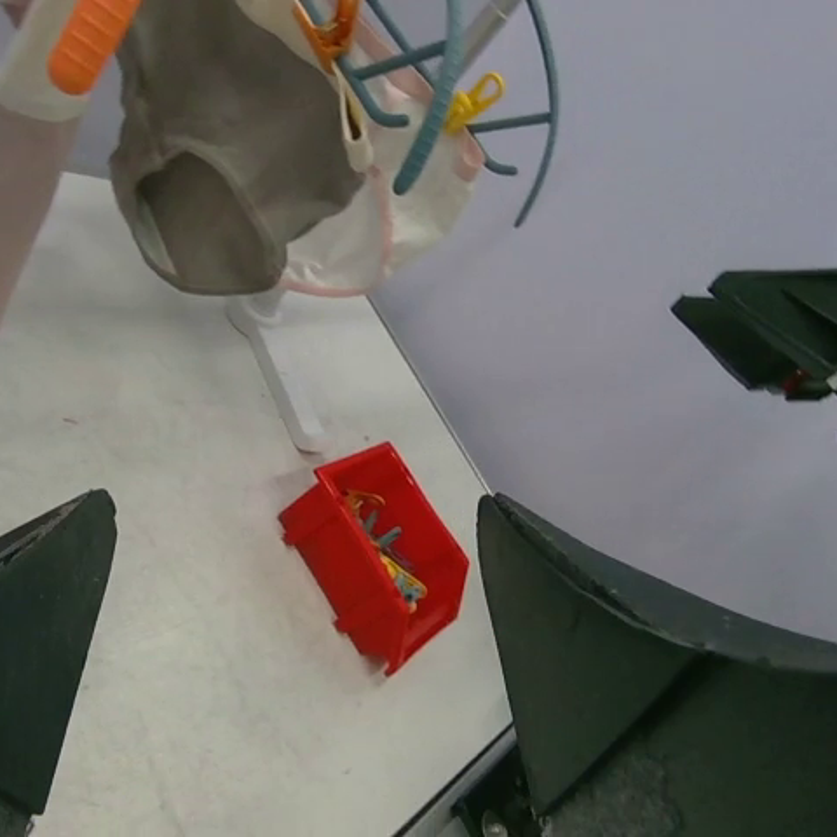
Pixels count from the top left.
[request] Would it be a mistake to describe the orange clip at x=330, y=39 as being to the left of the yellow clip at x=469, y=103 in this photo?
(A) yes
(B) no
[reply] (B) no
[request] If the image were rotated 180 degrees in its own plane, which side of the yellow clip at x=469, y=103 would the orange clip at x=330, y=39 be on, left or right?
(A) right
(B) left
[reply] (A) right
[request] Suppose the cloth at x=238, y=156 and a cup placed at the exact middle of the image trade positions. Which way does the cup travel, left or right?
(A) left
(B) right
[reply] (A) left
